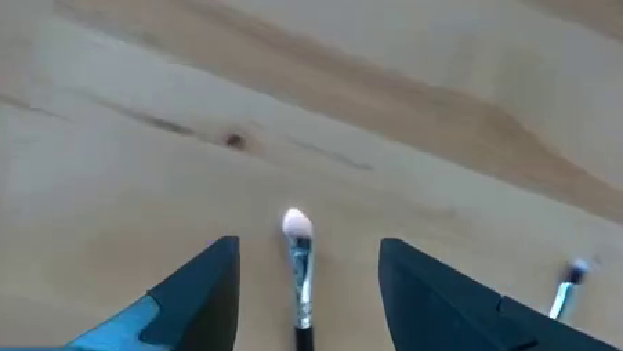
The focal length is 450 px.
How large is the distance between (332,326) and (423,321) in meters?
0.071

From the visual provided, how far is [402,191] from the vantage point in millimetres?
148

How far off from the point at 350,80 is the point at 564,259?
9.8cm

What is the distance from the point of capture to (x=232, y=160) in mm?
137

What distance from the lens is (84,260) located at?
0.434 ft

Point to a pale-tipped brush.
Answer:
(303, 311)

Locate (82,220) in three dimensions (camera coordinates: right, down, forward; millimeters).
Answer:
(-70, 14, 131)

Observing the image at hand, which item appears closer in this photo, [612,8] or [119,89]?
[119,89]

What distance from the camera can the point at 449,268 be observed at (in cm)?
9.1

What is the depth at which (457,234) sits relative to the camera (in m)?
0.153

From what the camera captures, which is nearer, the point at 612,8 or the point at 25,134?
the point at 25,134

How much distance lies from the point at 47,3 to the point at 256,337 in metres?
0.120

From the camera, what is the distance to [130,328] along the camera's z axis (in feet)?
0.195

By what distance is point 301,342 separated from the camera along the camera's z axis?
147mm

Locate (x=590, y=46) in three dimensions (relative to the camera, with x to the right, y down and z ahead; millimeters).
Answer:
(91, -42, 153)

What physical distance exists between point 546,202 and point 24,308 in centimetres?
17.3

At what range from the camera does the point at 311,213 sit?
0.470 ft
